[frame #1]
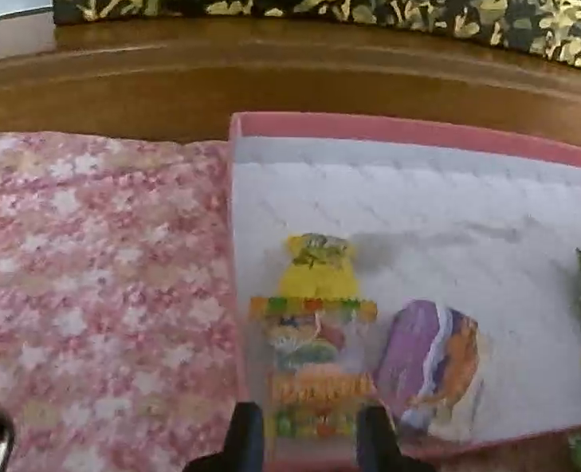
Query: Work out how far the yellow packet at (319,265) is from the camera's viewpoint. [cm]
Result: 20.0 centimeters.
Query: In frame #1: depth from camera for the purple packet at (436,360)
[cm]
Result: 18.3 centimeters.
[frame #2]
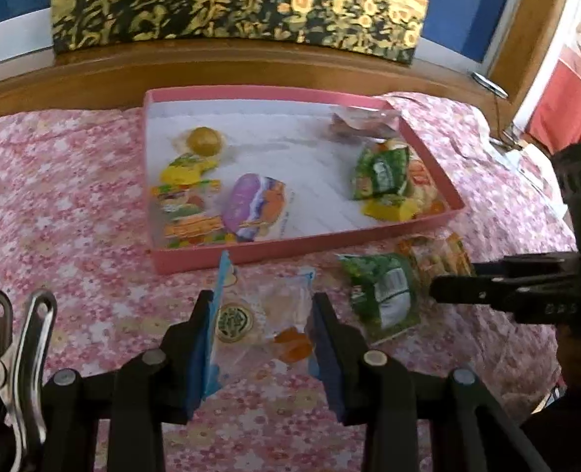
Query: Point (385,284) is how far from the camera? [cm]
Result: 18.9 centimeters.
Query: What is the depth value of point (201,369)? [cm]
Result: 8.5 centimeters.
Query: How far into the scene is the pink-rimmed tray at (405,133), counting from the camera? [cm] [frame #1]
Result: 26.7 centimeters.
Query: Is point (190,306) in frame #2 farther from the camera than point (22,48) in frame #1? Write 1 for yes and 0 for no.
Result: 0
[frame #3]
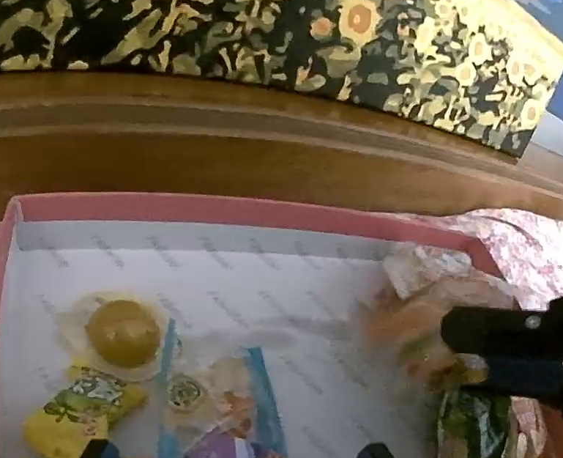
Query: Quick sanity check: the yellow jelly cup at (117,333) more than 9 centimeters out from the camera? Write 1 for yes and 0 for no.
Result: 1
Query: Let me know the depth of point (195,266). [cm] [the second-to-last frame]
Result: 18.2 centimeters.
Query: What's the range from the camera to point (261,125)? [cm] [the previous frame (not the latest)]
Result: 28.8 centimeters.
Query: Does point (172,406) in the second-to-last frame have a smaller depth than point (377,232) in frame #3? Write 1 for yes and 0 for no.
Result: 1
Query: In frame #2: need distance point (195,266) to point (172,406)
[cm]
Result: 12.4 centimeters.
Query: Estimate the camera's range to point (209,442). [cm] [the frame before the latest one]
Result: 12.5 centimeters.
